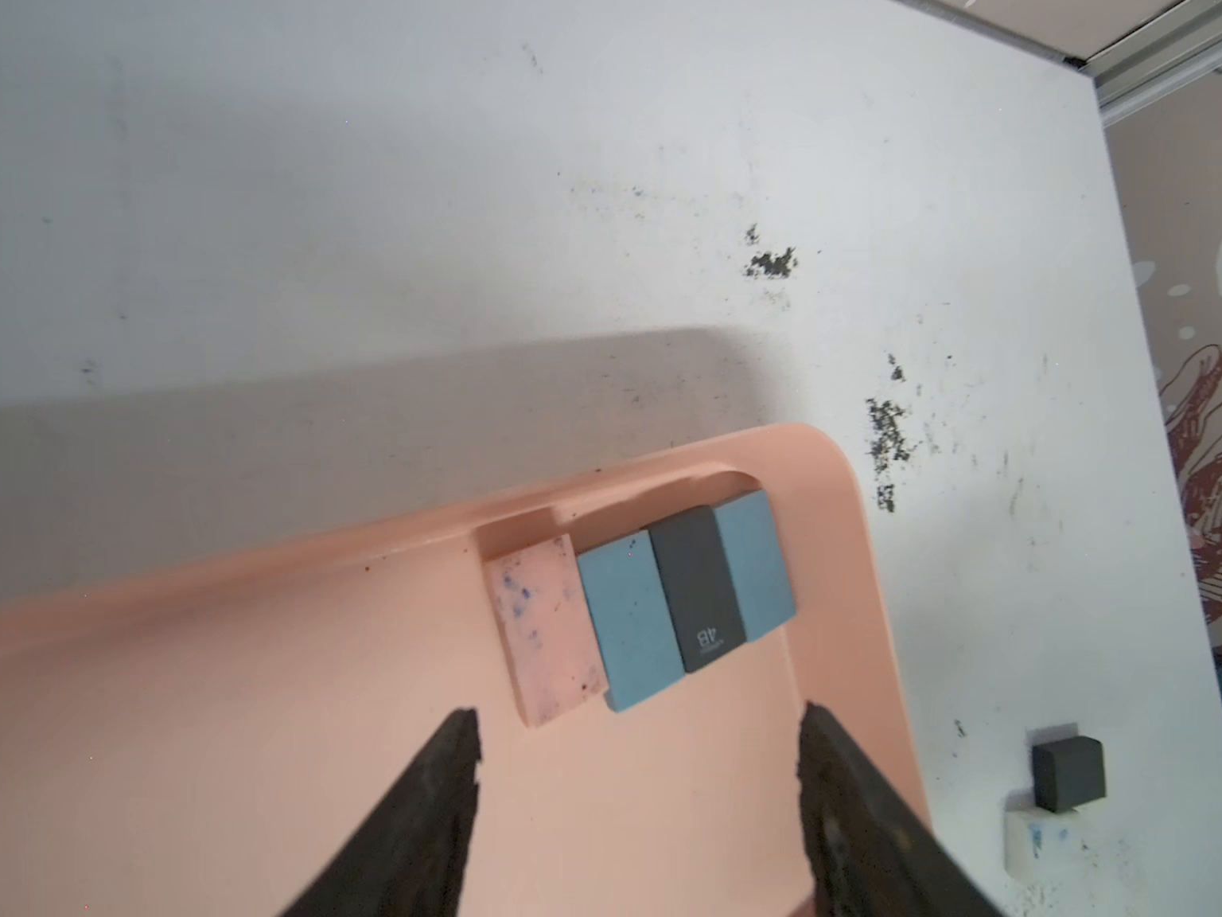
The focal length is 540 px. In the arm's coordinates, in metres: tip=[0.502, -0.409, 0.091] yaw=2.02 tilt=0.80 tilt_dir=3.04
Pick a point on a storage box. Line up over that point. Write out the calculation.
Storage box: pixel (205, 707)
Going straight down, the gripper lands at: (532, 664)
Error right in the picture ≈ -0.073 m
Error up in the picture ≈ -0.004 m
Picture right, in the arm's axes = (cos(yaw), sin(yaw)) = (cos(2.02), sin(2.02)) = (-0.434, 0.901)
Picture up, in the arm's axes = (-sin(yaw), cos(yaw)) = (-0.901, -0.434)
Move = error right × picture right + error up × picture up = -0.073 × (-0.434, 0.901) + (-0.004) × (-0.901, -0.434) = (0.035, -0.064) m
Target = tip + move = (0.502, -0.409) + (0.035, -0.064) = (0.537, -0.473) m
Distance to move = √(0.035² + (-0.064)²) = 0.073 m
Lined up before moving (within 0.02 m)? 0.073 ≥ 0.02, so no
